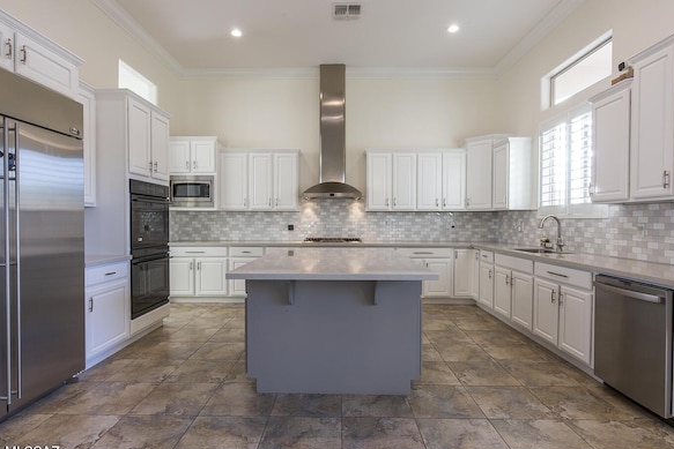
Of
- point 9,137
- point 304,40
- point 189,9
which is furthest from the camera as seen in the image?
point 304,40

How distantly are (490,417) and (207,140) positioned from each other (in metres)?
4.67

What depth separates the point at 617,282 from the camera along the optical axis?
92.9 inches

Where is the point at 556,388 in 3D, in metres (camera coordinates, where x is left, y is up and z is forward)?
(-1.63, -1.23, 2.55)

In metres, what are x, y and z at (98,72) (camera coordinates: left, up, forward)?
(2.53, 1.61, 3.51)

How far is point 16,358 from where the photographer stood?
6.42 ft

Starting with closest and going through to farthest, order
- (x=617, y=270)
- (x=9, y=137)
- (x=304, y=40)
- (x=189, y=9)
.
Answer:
(x=9, y=137), (x=617, y=270), (x=189, y=9), (x=304, y=40)

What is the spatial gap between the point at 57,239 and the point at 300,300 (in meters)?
1.70

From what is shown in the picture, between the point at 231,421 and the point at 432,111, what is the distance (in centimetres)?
507

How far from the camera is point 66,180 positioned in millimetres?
2311

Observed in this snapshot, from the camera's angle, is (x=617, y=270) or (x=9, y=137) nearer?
(x=9, y=137)

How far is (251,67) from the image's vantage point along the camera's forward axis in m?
5.23

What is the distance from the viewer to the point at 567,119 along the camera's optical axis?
3.75 m

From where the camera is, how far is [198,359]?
9.82 feet

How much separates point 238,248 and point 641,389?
4328mm

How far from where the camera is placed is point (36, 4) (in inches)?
110

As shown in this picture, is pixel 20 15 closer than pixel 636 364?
No

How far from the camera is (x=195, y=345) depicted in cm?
332

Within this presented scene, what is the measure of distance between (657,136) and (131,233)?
4302 millimetres

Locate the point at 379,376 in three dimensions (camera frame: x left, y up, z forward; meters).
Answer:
(-0.30, -1.09, 2.40)

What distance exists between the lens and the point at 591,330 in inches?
103

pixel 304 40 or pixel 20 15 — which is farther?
pixel 304 40

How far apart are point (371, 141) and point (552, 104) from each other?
2429 mm
